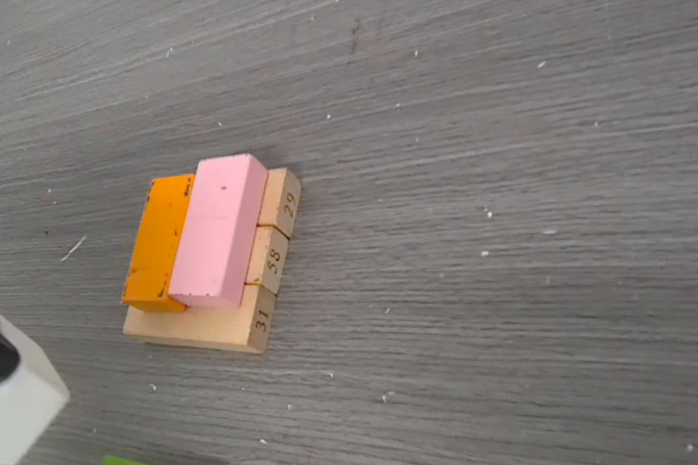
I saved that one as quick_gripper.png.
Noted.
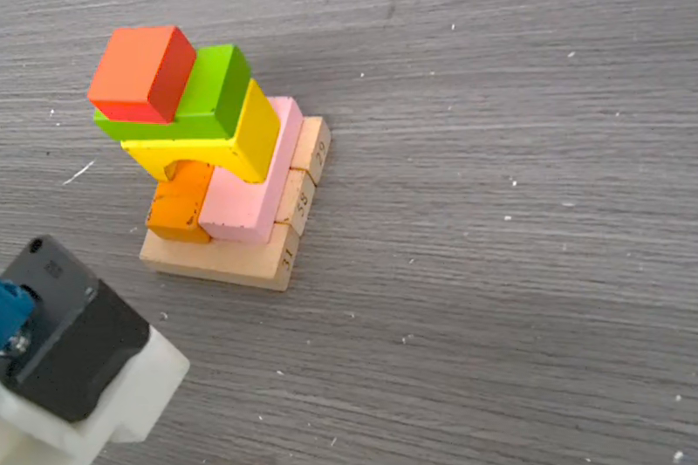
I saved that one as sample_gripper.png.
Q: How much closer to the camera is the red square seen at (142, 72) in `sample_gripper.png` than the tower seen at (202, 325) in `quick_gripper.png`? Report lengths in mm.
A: 43 mm.
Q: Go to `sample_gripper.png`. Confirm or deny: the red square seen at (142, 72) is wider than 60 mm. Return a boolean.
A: False
